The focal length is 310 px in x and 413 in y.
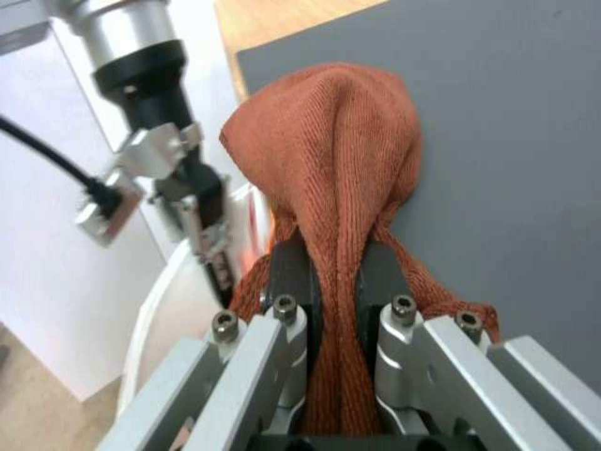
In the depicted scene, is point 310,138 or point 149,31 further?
point 149,31

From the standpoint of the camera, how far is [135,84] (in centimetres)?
20.6

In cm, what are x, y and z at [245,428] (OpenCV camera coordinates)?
(-1.1, 3.0, 6.1)

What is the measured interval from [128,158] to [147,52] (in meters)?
0.06

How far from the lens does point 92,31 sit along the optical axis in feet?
0.65

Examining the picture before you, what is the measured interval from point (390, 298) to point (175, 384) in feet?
0.20

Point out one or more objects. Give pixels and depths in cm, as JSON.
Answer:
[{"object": "towel", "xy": [338, 162], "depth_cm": 12.2}]

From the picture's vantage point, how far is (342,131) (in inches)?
5.04

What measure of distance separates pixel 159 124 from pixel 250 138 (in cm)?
10.0

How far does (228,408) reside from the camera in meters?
0.06

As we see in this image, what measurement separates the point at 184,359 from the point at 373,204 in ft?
0.27

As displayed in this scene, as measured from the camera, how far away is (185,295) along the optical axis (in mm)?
259

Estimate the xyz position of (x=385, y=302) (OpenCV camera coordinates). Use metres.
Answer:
(0.025, 0.017, 0.093)

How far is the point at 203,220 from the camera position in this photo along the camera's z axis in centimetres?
23.2

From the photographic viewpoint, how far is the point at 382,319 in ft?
0.29

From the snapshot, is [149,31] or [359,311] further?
[149,31]

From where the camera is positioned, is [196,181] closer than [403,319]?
No

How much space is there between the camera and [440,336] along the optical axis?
7.3 cm
